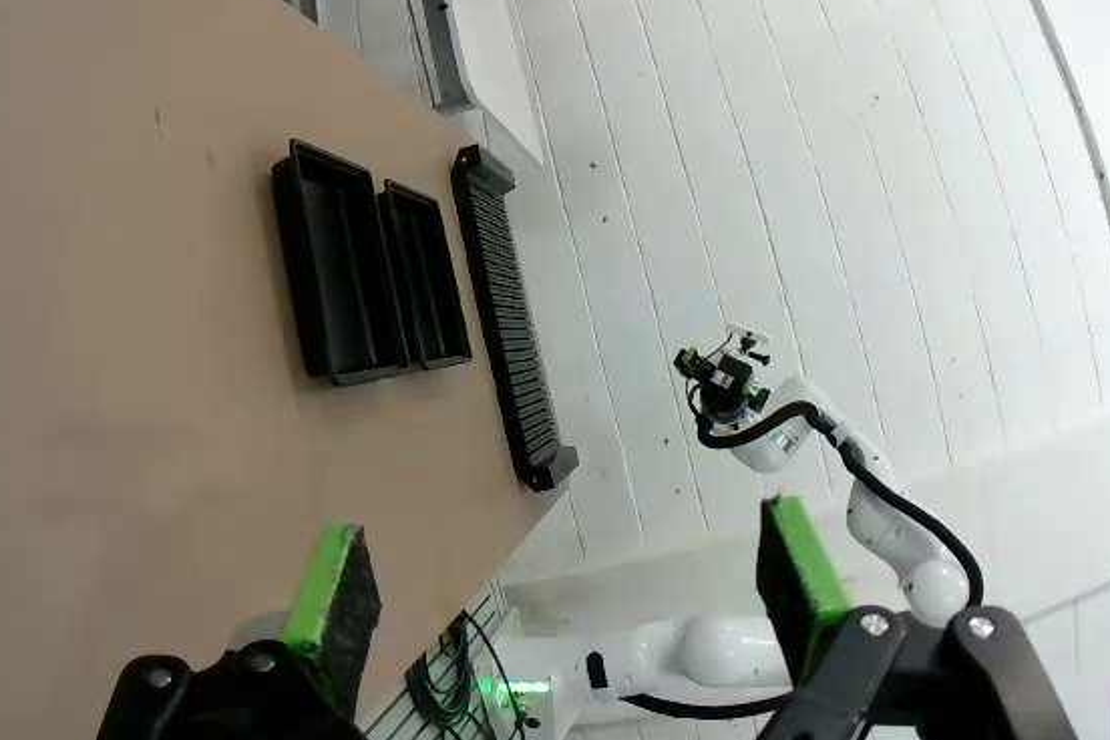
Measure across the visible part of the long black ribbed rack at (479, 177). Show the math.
Physical size ~ 46.7 cm
Edge pixels: (472, 146), (551, 486)
Size in pixels = sqrt((551 - 472)**2 + (486 - 146)**2) = 349 px
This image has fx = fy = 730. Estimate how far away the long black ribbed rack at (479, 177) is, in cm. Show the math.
Distance = focal length * physical size / size in pixels = 730 * 46.7 / 349 = 97.7 cm
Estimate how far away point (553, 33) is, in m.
2.234
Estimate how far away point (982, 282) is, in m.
1.921
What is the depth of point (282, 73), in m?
0.560
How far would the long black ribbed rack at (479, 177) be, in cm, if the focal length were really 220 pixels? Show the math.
Distance = focal length * physical size / size in pixels = 220 * 46.7 / 349 = 29.4 cm
